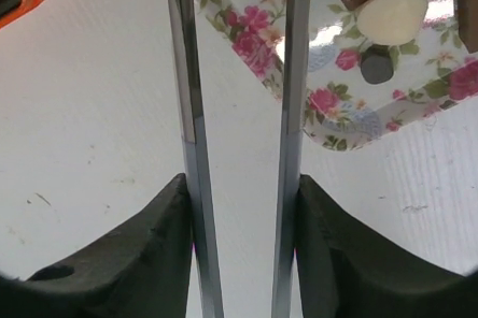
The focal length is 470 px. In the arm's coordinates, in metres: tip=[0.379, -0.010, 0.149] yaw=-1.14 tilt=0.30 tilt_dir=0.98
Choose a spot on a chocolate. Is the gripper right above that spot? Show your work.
Chocolate: at (395, 13)
Spot straight below the gripper: (285, 20)
Gap right in the image ≈ 0.054 m
Gap up in the image ≈ 0.015 m
Image right, in the arm's axes = (cos(yaw), sin(yaw)) = (cos(-1.14), sin(-1.14)) = (0.418, -0.909)
Image up, in the arm's axes = (-sin(yaw), cos(yaw)) = (0.909, 0.418)
Move = gap right × image right + gap up × image up = 0.054 × (0.418, -0.909) + 0.015 × (0.909, 0.418) = (0.036, -0.043) m
New position = tip + move = (0.379, -0.010) + (0.036, -0.043) = (0.415, -0.053) m
Length of the move = √(0.036² + (-0.043)²) = 0.056 m
Lined up (within 0.02 m)? 0.056 ≥ 0.02, so no
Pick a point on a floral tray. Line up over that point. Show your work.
Floral tray: at (353, 132)
Spot straight below the gripper: (285, 20)
Gap right in the image ≈ 0.044 m
Gap up in the image ≈ -0.067 m
Image right, in the arm's axes = (cos(yaw), sin(yaw)) = (cos(-1.14), sin(-1.14)) = (0.418, -0.909)
Image up, in the arm's axes = (-sin(yaw), cos(yaw)) = (0.909, 0.418)
Move = gap right × image right + gap up × image up = 0.044 × (0.418, -0.909) + (-0.067) × (0.909, 0.418) = (-0.043, -0.068) m
New position = tip + move = (0.379, -0.010) + (-0.043, -0.068) = (0.336, -0.078) m
Length of the move = √((-0.043)² + (-0.068)²) = 0.080 m
Lined up to begin with (within 0.02 m)? 0.080 ≥ 0.02, so no
